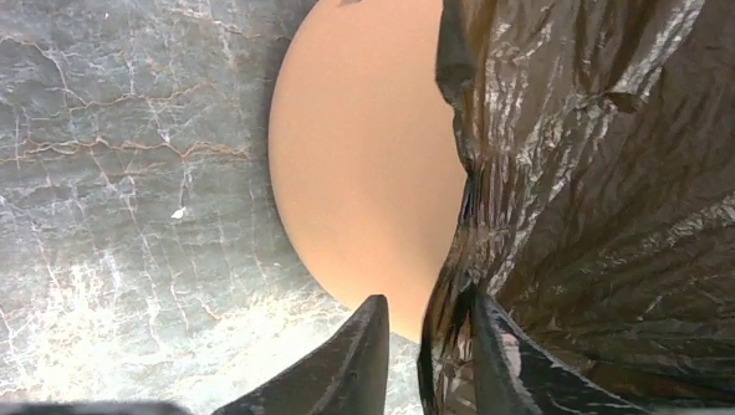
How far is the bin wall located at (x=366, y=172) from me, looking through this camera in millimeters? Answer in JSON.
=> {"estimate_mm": 200}
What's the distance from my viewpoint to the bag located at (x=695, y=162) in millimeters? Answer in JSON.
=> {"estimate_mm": 110}
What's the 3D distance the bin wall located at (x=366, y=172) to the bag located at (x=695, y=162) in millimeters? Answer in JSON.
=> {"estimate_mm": 115}
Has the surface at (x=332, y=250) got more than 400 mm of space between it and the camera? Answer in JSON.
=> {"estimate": false}
